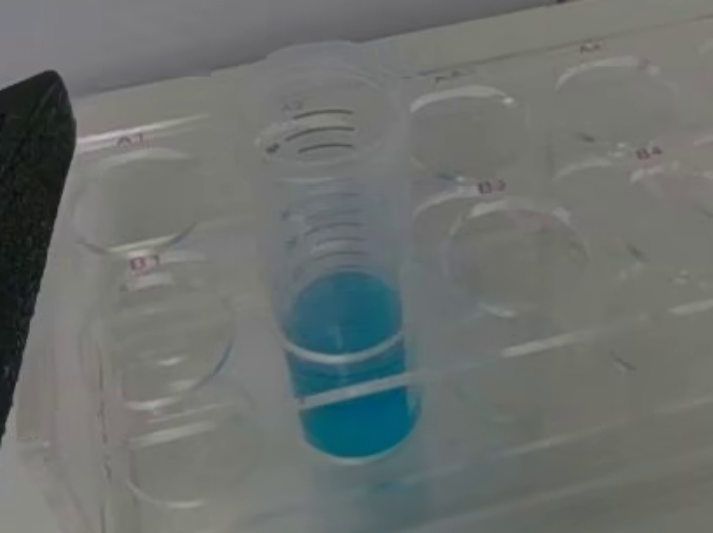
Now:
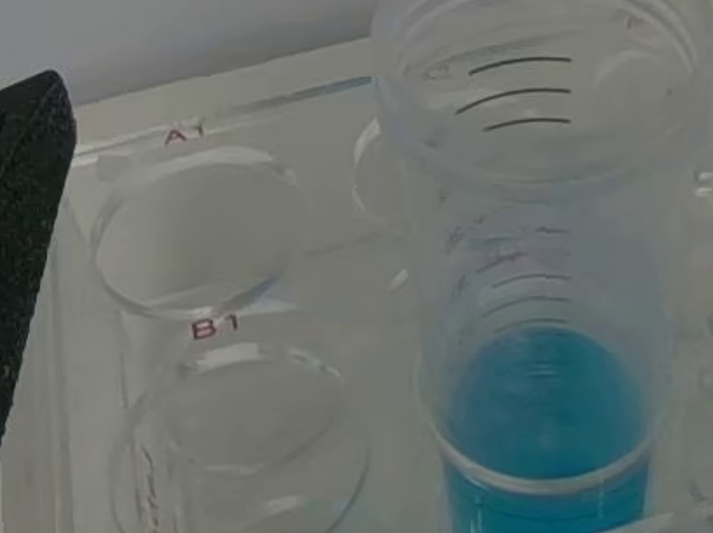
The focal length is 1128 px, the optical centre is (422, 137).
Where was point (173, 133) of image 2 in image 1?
[123, 137]
